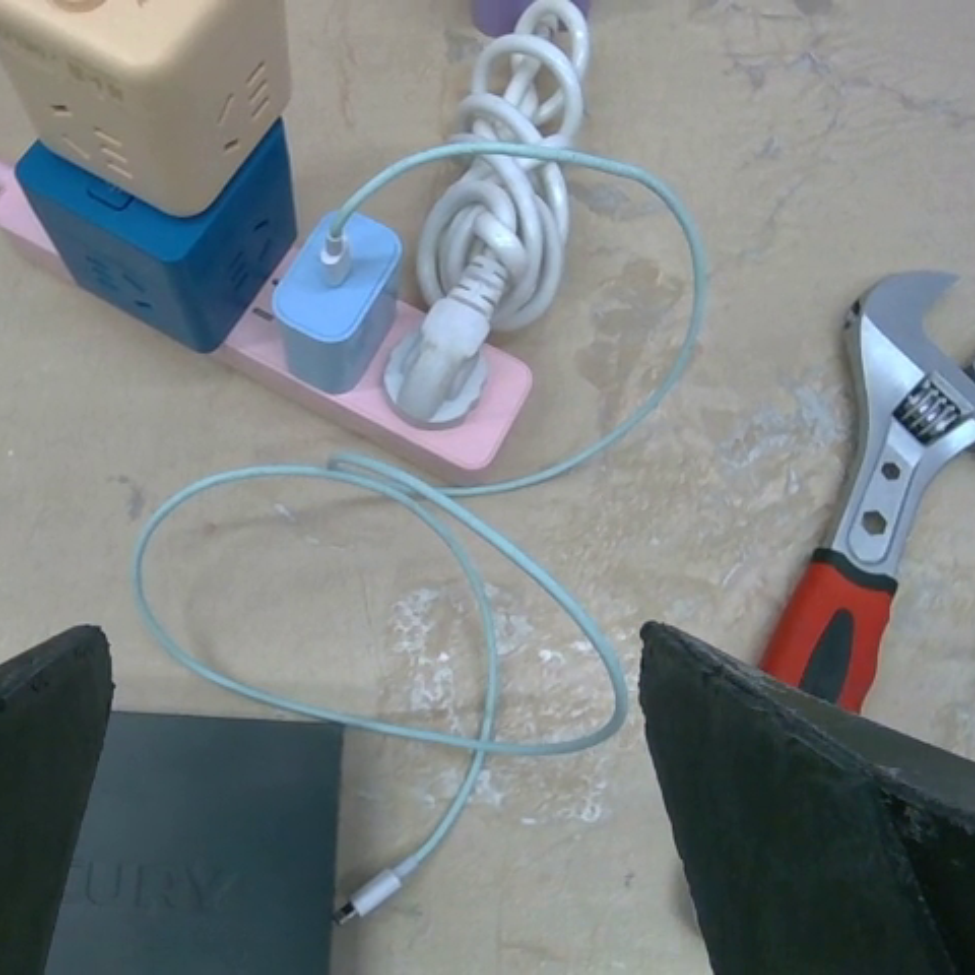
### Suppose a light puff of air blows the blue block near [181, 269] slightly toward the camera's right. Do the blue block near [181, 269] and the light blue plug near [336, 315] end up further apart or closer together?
closer together

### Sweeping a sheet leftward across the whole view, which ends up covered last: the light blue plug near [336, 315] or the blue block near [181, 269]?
the blue block

